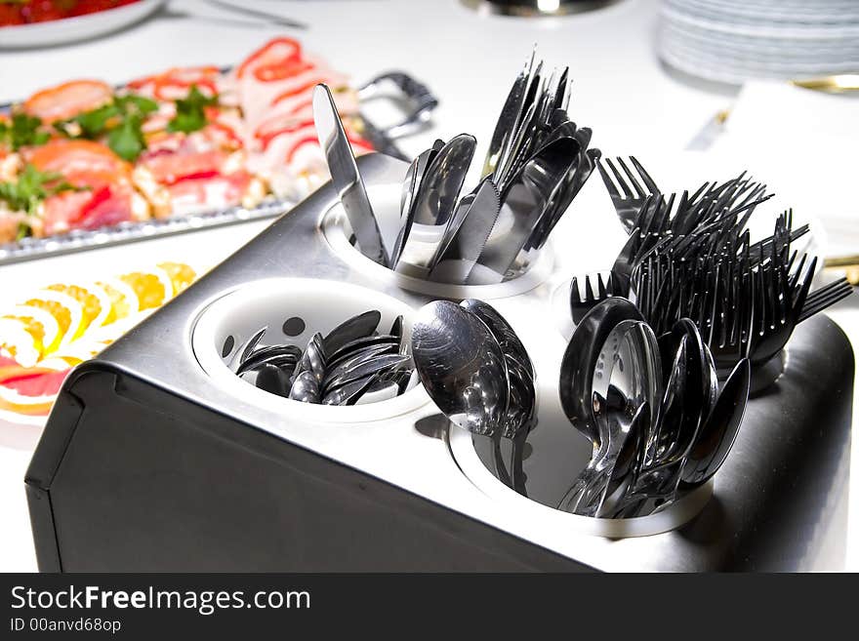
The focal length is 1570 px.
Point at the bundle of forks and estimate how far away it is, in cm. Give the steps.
Position in the image: (709, 264)
Edge pixels: (599, 171), (812, 315)
Size in pixels = sqrt((812 - 599)^2 + (315 - 171)^2) = 257 px
True size ≈ 11.9 cm
Depth = focal length * true size / size in pixels = 1570 * 11.9 / 257 = 72.7 cm
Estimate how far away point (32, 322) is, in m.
0.998
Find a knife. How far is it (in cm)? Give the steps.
Position in the image: (347, 177)
Edge pixels: (317, 85), (386, 266)
Size in pixels = sqrt((386 - 317)^2 + (266 - 85)^2) = 194 px
True size ≈ 9.8 cm
Depth = focal length * true size / size in pixels = 1570 * 9.8 / 194 = 79.3 cm
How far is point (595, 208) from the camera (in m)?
0.869
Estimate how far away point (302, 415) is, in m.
0.681
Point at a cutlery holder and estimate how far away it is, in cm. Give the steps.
Position in the image: (389, 460)
Edge pixels: (50, 424), (846, 477)
Size in pixels = sqrt((846 - 50)^2 + (477 - 424)^2) = 798 px
True size ≈ 35.6 cm
Depth = focal length * true size / size in pixels = 1570 * 35.6 / 798 = 70.0 cm
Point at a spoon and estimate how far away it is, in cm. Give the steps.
Position in the image: (514, 384)
Edge pixels: (489, 304), (524, 494)
Size in pixels = sqrt((524 - 489)^2 + (494 - 304)^2) = 193 px
True size ≈ 8.6 cm
Depth = focal length * true size / size in pixels = 1570 * 8.6 / 193 = 70.0 cm
